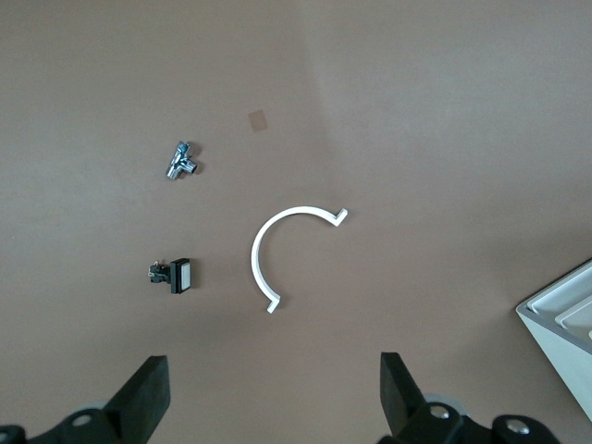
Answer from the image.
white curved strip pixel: [256, 252]
